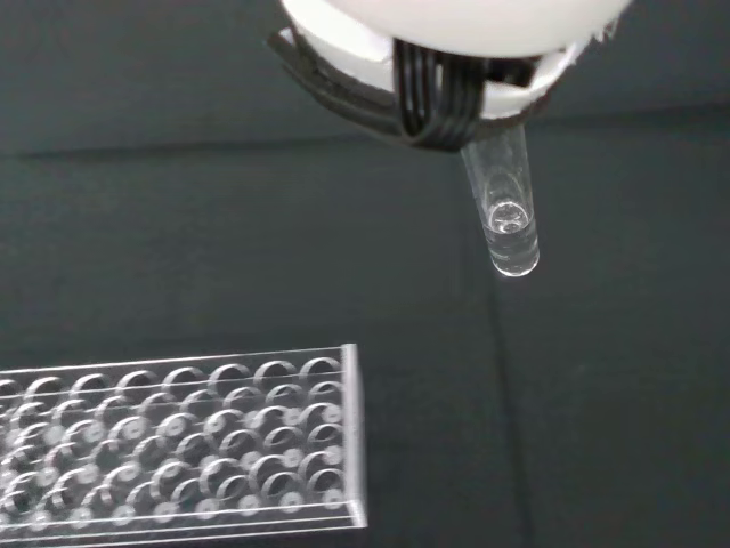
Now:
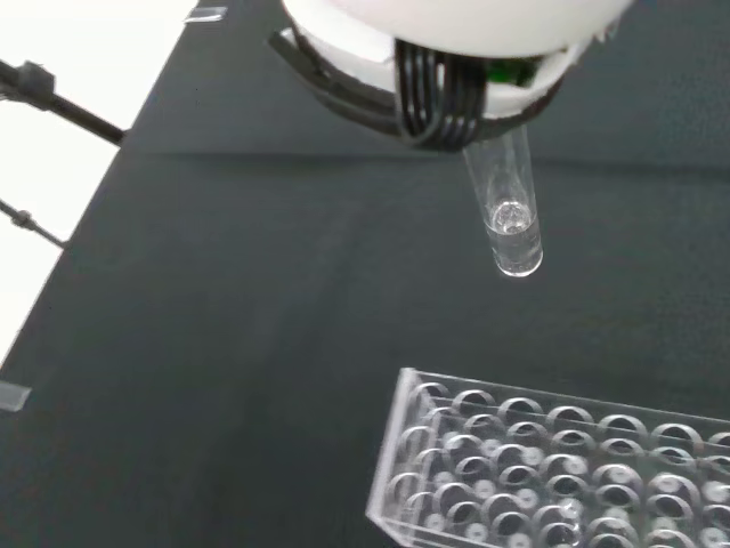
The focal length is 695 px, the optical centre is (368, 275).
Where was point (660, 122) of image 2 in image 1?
[175, 107]
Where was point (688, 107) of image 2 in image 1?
[198, 92]
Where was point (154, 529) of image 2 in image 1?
out of view
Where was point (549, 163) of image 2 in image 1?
[76, 154]
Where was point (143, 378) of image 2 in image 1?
out of view
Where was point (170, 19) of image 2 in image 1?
out of view
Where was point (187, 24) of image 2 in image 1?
out of view
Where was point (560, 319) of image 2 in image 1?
[87, 299]
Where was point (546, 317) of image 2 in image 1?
[75, 301]
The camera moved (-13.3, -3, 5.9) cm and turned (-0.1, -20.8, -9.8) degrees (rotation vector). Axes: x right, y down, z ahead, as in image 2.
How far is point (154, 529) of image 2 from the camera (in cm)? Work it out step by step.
Match in image 1: out of view, so can't triangulate
Estimated depth ≈ 45.4 cm
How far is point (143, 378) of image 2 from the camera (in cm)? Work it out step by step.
Match in image 1: out of view, so can't triangulate
Estimated depth ≈ 51.8 cm
